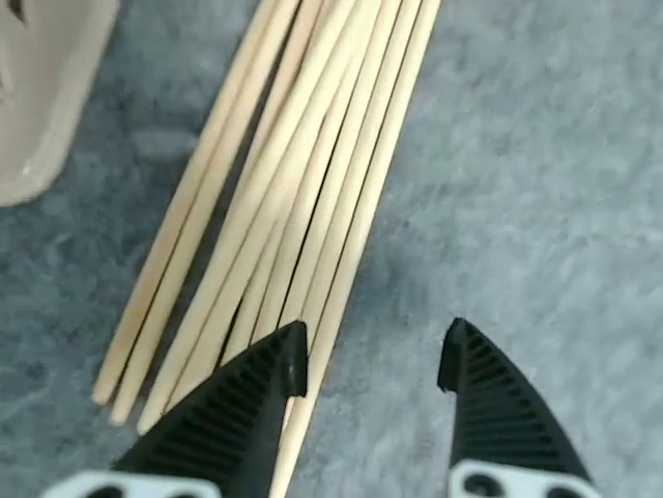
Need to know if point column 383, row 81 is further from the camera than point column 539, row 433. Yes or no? Yes.
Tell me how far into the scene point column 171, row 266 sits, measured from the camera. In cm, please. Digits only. 13.1
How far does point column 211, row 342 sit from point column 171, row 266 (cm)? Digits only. 2.4
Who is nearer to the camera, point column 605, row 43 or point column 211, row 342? point column 211, row 342
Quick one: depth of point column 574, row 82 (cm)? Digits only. 15.4
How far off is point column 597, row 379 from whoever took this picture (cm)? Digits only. 14.4
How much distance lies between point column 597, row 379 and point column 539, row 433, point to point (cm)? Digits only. 7.5
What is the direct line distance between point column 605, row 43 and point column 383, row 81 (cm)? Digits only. 7.9
